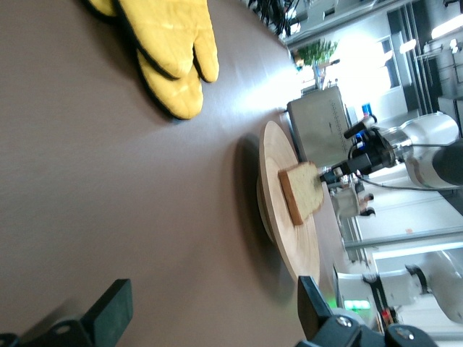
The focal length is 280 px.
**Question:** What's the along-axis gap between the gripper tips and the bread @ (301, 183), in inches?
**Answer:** 15.7

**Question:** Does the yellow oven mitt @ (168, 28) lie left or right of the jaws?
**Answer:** left

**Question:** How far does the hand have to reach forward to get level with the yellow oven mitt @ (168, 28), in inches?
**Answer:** 4.0

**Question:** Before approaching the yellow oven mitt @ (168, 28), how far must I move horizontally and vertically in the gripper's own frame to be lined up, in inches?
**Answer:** 1.9 to the left / 7.3 up

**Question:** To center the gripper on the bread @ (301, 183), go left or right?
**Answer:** right

